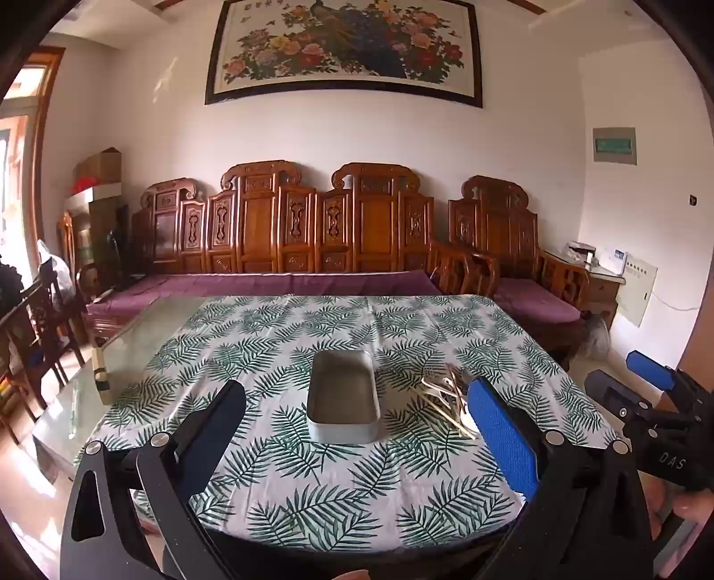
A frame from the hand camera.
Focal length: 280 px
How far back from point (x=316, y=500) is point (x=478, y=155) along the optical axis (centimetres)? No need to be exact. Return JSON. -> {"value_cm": 115}
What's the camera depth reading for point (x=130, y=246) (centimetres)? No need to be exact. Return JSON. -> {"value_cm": 148}
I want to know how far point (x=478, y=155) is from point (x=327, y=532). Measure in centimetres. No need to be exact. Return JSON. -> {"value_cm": 194}
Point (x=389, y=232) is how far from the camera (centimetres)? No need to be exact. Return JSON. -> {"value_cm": 157}
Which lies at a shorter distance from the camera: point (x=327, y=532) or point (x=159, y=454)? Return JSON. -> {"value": "point (x=159, y=454)"}
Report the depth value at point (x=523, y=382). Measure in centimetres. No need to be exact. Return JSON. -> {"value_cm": 56}
